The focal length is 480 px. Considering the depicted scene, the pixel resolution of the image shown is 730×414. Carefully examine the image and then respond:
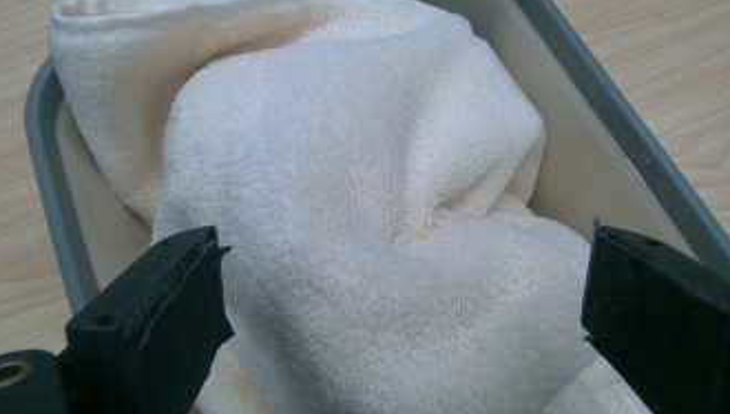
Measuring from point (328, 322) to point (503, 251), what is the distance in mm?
50

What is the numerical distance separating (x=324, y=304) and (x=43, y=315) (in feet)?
0.62

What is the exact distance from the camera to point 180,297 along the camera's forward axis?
7.5 cm

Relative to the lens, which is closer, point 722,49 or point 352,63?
point 352,63

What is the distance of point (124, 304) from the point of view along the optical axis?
66mm

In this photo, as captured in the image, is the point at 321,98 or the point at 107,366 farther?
the point at 321,98

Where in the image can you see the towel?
(361, 235)

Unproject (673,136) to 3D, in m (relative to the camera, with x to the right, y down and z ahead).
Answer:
(0.172, -0.039, 0.272)

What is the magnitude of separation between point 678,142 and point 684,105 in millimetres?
26

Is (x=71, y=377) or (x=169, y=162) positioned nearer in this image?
(x=71, y=377)

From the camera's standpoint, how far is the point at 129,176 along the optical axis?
0.19m

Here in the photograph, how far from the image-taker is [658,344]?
7.7 centimetres

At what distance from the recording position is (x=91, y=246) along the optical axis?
0.16 metres

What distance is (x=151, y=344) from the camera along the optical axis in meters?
0.07

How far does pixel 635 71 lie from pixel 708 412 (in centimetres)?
27.0

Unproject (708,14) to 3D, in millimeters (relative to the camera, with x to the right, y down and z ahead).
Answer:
(213, -119, 304)

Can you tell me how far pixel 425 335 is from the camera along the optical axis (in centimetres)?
10.9

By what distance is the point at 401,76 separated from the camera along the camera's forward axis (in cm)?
16.8
